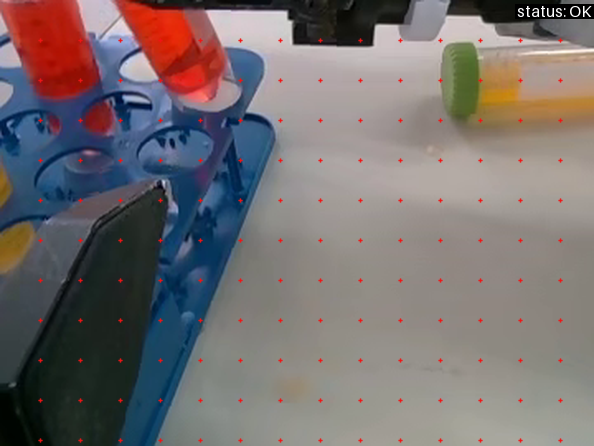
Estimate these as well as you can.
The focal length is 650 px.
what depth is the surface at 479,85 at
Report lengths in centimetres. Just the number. 29.1
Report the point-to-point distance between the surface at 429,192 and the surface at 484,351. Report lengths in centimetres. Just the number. 7.9
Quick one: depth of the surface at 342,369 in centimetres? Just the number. 23.0
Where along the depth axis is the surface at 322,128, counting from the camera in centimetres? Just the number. 31.7
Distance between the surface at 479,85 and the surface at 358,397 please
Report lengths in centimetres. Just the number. 15.3
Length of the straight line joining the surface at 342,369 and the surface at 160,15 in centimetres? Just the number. 13.6
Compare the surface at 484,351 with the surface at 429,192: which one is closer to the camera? surface at 484,351
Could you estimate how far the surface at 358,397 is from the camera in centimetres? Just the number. 22.2
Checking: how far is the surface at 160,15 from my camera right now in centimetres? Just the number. 22.0
